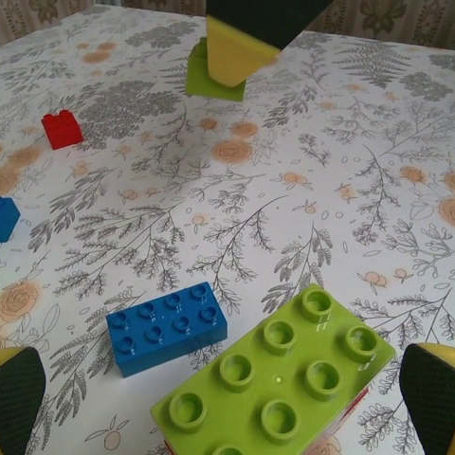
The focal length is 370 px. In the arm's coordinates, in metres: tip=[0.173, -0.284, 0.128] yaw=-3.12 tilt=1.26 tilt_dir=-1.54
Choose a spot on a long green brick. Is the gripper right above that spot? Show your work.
Long green brick: at (277, 379)
Going straight down, the gripper lands at: (221, 374)
Offset right in the image ≈ 0.014 m
Offset up in the image ≈ -0.001 m
Image right, in the arm's axes = (cos(yaw), sin(yaw)) = (cos(-3.12), sin(-3.12)) = (-1.000, -0.022)
Image up, in the arm's axes = (-sin(yaw), cos(yaw)) = (0.022, -1.000)
Move = offset right × image right + offset up × image up = 0.014 × (-1.000, -0.022) + (-0.001) × (0.022, -1.000) = (-0.014, 0.001) m
Target = tip + move = (0.173, -0.284) + (-0.014, 0.001) = (0.159, -0.283) m
Length of the move = √((-0.014)² + 0.001²) = 0.014 m
Lined up (within 0.02 m)? 0.014 < 0.02, so yes
